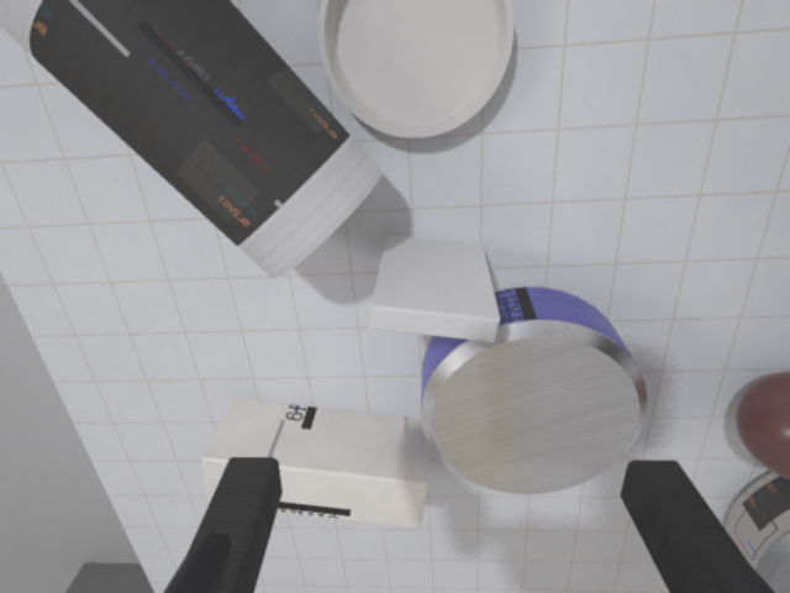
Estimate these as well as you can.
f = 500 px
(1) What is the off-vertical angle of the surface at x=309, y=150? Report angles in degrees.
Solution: 43
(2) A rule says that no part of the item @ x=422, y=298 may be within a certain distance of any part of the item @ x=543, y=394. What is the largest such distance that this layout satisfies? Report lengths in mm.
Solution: 12
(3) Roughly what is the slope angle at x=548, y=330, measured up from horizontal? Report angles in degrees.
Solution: 45
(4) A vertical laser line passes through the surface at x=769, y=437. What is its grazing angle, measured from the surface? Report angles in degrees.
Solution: 28
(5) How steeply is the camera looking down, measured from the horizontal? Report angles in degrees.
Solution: 62
